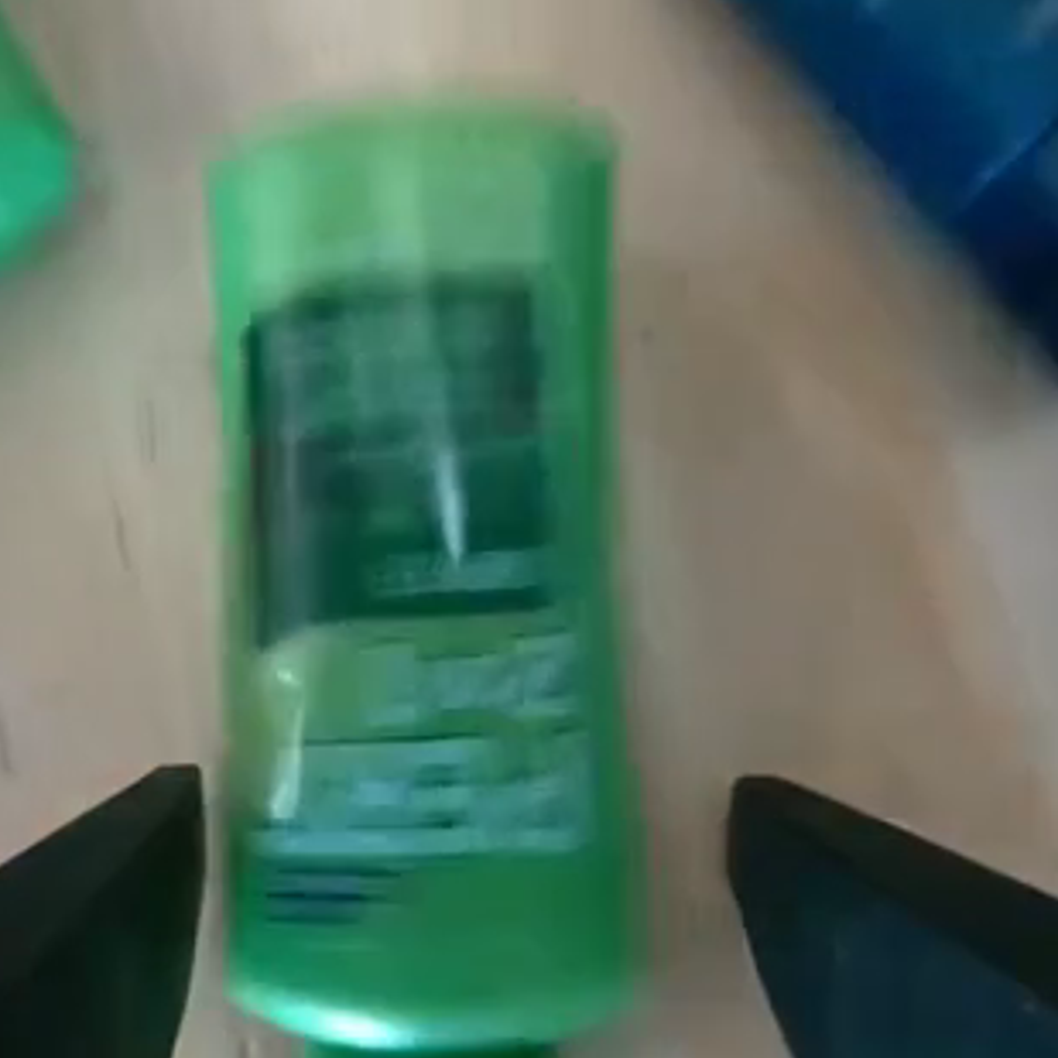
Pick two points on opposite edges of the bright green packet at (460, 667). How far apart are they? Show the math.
Physical size ≈ 3.3 cm
Edges: (234, 672), (621, 664)
Apparent size = √((621 − 234)² + (672 − 664)²) = 387 px
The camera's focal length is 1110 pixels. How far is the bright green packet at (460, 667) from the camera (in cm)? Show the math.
Distance from the camera = focal length × physical size / apparent size = 1110 × 3.3 / 387 = 9.5 cm
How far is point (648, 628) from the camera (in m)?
0.11
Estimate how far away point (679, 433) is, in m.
0.12
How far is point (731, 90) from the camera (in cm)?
11.8
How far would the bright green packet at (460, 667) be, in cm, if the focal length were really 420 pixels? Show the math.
Distance from the camera = focal length × physical size / apparent size = 420 × 3.3 / 387 = 3.6 cm
